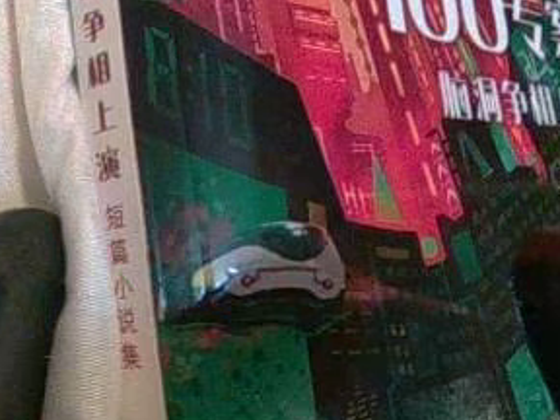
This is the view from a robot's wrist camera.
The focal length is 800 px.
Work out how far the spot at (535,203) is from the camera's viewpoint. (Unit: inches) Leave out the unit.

6.1

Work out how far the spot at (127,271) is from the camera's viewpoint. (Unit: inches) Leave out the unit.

3.7

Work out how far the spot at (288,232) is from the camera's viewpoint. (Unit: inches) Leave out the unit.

4.3

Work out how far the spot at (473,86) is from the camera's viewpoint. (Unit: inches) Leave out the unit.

5.8

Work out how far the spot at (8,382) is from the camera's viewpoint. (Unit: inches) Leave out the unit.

3.0

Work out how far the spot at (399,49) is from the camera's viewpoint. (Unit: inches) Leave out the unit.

5.2

